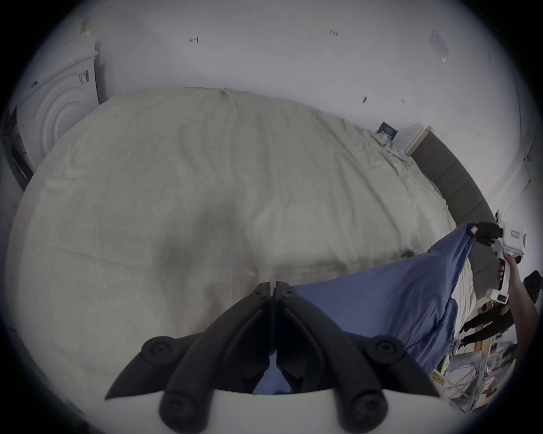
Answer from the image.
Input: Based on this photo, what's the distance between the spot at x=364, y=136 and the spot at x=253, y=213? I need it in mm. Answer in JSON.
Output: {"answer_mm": 774}
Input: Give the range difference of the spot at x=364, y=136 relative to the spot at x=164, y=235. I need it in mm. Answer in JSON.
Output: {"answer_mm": 487}
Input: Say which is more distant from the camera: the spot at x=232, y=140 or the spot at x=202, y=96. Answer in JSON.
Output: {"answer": "spot at x=202, y=96"}
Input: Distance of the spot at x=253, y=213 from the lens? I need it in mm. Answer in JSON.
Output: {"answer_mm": 231}
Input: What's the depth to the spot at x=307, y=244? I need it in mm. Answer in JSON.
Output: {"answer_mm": 228}
